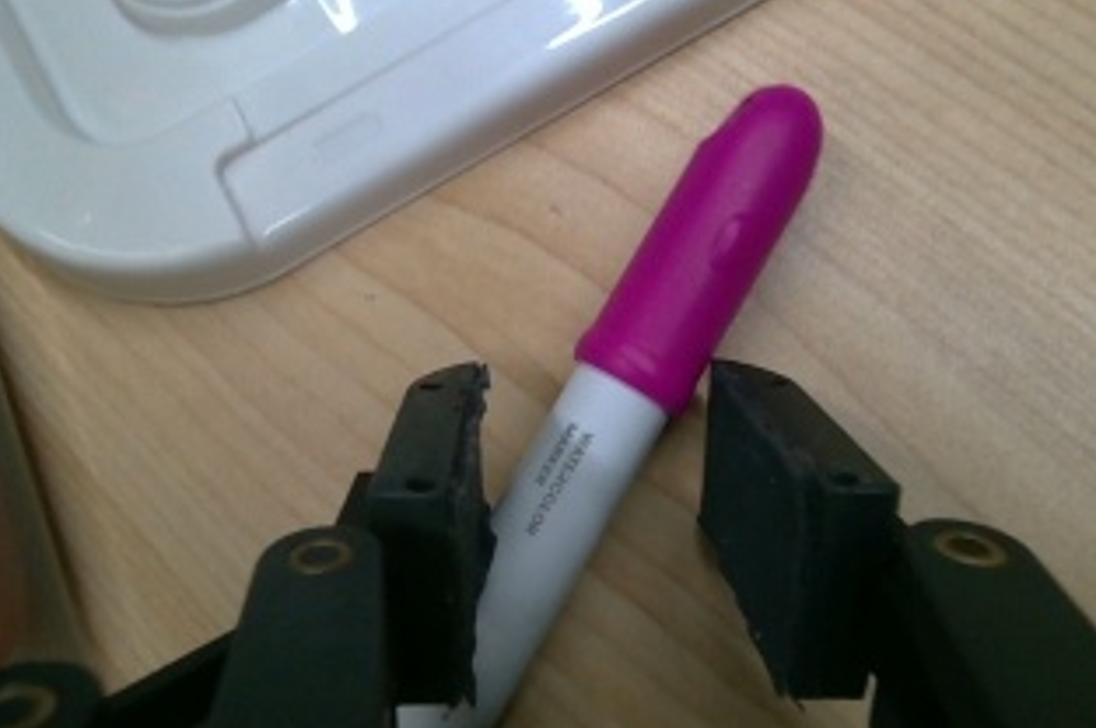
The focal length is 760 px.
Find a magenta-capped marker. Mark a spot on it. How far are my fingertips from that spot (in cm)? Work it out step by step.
Where the fingertips would meet: at (591, 415), depth ≈ 11.2 cm
Magenta-capped marker: at (702, 250), depth ≈ 8.5 cm
Forward = object depth − fingertip depth = 8.5 − 11.2 = -2.7 cm
Right of the fingertips ≈ 1.0 cm
Down from the fingertips ≈ -2.0 cm
Distance = √(forward² + right² + down²) = √((-2.7)² + 1.0² + (-2.0)²) = 3.5 cm
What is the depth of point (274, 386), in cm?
12.1
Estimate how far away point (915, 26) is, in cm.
11.6
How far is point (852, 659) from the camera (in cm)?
6.9
